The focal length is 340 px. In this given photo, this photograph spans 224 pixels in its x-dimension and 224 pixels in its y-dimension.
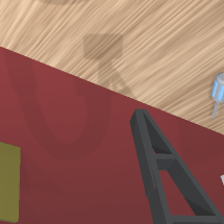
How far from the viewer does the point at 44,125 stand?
6.728ft

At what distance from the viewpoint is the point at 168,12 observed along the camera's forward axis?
1.251 feet

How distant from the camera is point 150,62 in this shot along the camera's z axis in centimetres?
45.1

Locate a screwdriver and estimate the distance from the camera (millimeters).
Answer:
(221, 88), 485 millimeters

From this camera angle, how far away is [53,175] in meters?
2.681

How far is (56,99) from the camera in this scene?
1.840 meters
